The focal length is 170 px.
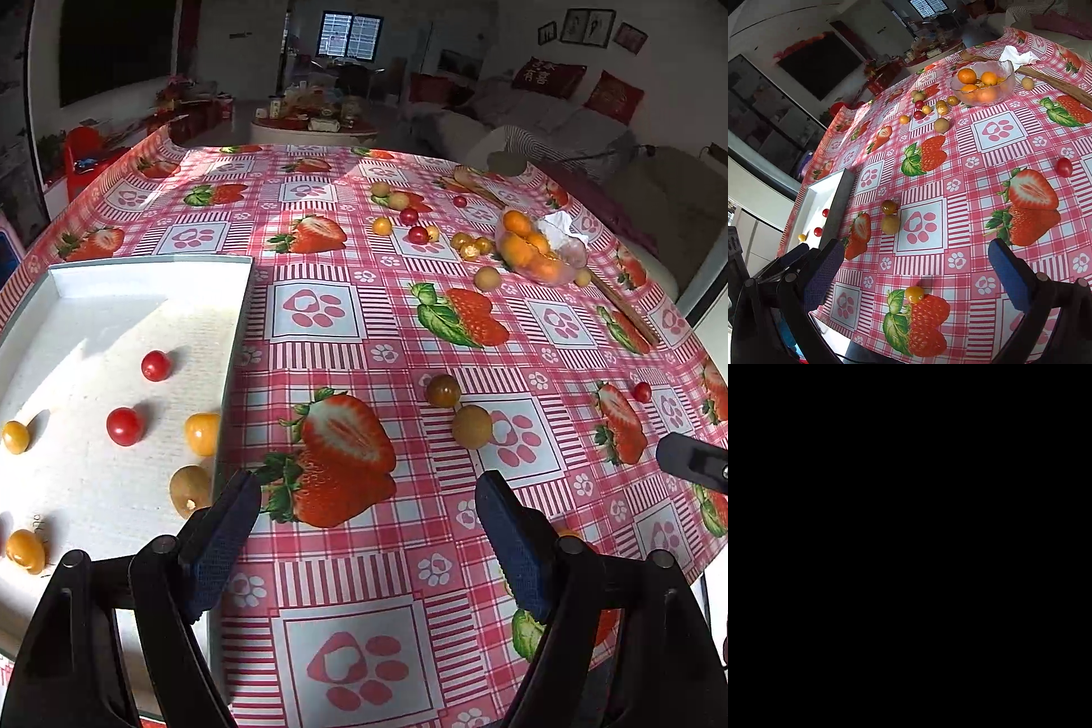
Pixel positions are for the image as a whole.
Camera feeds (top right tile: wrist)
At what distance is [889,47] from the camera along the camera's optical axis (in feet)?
11.319

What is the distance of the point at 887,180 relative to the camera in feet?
0.985

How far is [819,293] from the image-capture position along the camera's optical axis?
6.7 centimetres

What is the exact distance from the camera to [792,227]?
1.284 feet

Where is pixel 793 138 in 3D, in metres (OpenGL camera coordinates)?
(-1.345, 0.515, -1.625)

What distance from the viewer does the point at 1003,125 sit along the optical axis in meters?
0.217

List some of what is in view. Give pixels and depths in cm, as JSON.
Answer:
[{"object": "strawberry-print tablecloth", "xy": [1003, 131], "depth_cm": 21.0}]

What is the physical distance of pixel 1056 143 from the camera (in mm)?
152

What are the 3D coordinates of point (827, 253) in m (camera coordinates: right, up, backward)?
(-0.048, -0.041, -0.086)

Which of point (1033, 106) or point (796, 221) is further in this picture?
point (796, 221)

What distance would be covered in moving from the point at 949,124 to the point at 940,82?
0.723ft

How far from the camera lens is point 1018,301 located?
5.5 centimetres

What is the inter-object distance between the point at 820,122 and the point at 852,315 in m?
2.288

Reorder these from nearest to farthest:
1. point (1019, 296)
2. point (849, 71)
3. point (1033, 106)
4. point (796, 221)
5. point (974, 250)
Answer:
point (1019, 296) → point (974, 250) → point (1033, 106) → point (796, 221) → point (849, 71)

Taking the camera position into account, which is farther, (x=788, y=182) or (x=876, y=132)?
(x=788, y=182)

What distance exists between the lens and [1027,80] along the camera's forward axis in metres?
0.206

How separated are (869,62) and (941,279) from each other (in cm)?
439.0
